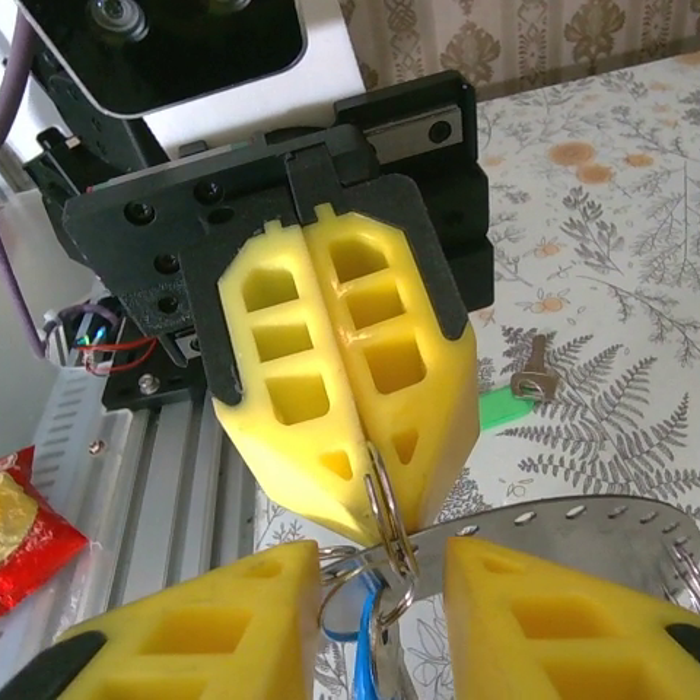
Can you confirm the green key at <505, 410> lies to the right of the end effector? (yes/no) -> yes
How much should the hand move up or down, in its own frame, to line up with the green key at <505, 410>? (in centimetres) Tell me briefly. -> You'd move 9.2 centimetres down.
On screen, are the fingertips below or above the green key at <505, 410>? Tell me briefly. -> The fingertips appear below the green key at <505, 410> in the picture.
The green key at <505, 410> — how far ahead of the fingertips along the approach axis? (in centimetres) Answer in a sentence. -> The forward distance from the fingertips along the gripper's pointing direction to the green key at <505, 410> is 20.1 centimetres.
